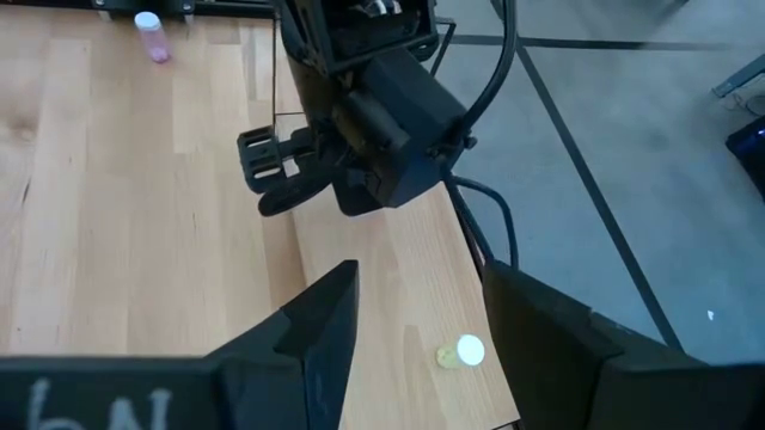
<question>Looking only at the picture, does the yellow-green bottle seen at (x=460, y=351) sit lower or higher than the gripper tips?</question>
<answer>lower</answer>
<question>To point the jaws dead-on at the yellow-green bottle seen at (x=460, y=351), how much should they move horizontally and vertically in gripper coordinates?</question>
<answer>right: 0.062 meters; down: 0.186 meters</answer>
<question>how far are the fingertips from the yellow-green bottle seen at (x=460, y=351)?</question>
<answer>0.268 meters</answer>
